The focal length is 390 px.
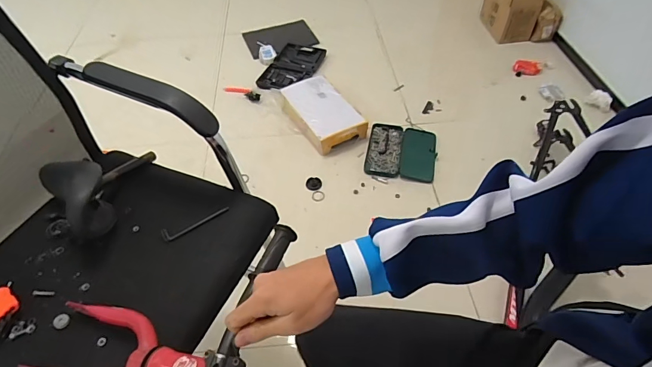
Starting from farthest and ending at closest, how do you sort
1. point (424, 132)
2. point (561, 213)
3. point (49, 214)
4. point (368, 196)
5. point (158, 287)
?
point (424, 132) → point (368, 196) → point (49, 214) → point (158, 287) → point (561, 213)

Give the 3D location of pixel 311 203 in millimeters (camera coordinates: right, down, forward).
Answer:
(-50, 68, 1316)

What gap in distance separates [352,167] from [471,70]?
3.683 ft

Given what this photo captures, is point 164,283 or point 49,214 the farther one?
point 49,214

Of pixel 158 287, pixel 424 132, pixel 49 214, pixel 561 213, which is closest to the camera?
pixel 561 213

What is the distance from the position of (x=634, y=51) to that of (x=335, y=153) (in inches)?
53.13

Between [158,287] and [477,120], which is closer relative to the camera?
[158,287]

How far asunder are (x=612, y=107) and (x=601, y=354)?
59.31 inches

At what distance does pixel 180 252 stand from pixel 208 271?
0.066 metres

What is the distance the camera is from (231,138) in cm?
150.4

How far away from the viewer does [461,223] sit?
1.292ft

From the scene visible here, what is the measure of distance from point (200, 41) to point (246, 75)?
37.0 centimetres

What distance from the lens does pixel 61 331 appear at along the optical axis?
1.959ft

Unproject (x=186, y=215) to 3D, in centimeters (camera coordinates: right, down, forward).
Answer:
(-26.0, 6.0, 72.6)

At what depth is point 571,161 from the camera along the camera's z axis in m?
0.347

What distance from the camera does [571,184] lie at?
1.141ft

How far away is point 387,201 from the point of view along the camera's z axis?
132.2cm

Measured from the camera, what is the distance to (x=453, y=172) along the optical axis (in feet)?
4.531

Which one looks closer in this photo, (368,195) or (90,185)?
(90,185)

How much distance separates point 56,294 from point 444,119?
1.368m

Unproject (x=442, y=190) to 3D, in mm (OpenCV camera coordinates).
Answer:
(393, 22, 1348)

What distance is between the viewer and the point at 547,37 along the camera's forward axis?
1.888 metres

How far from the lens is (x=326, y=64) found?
1.888m
